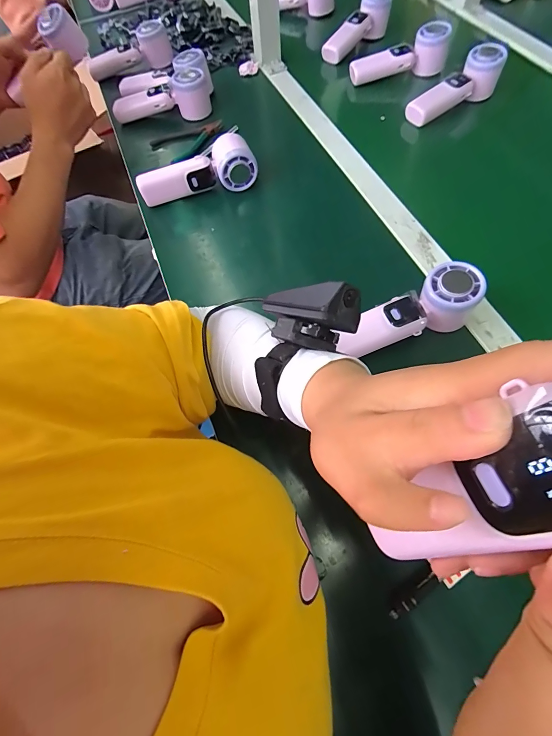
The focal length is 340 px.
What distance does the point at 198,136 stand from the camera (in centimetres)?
56.4

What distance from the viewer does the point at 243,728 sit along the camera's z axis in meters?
0.16

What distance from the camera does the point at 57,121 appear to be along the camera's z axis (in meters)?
0.50

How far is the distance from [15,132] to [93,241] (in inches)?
26.76

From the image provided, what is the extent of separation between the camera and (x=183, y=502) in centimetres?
19.6

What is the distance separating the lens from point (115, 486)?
0.18m

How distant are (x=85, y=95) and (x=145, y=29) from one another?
27.7cm

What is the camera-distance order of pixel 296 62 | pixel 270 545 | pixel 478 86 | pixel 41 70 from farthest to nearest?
pixel 296 62 → pixel 478 86 → pixel 41 70 → pixel 270 545

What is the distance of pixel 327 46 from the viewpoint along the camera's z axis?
63.7 centimetres

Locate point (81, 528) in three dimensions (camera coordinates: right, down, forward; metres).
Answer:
(-0.090, 0.074, 0.157)

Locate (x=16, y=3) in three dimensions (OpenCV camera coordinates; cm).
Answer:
(-81.5, -114.3, 106.5)

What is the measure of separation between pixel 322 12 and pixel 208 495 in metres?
1.03

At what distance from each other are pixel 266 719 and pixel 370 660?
234 millimetres

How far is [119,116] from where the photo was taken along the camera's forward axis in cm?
59.0

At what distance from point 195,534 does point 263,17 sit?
0.83 metres

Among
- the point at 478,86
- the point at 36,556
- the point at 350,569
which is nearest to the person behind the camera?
the point at 36,556

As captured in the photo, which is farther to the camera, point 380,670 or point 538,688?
point 380,670

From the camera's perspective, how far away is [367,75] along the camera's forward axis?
605 mm

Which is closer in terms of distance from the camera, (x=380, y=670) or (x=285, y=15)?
(x=380, y=670)

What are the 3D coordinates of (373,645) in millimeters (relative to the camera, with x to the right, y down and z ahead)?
(101, 287, 351)

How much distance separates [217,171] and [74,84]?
0.919 ft

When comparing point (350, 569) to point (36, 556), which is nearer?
point (36, 556)

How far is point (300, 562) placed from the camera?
23.8 cm
